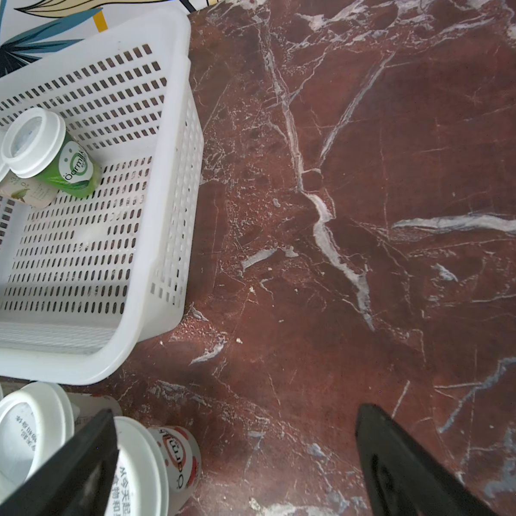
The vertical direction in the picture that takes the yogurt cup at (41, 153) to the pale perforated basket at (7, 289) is down.
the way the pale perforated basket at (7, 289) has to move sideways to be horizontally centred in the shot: right.
